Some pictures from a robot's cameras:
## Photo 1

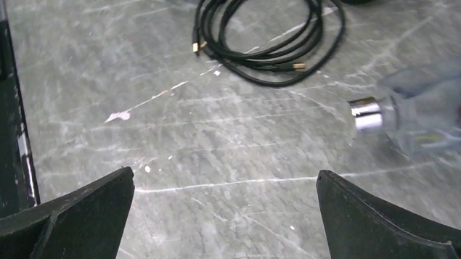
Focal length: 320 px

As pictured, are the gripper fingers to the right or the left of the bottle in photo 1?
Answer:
left
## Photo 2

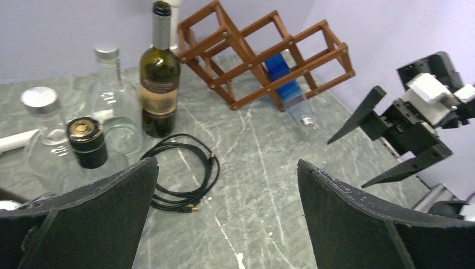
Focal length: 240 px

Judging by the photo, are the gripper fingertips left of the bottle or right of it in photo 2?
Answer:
right
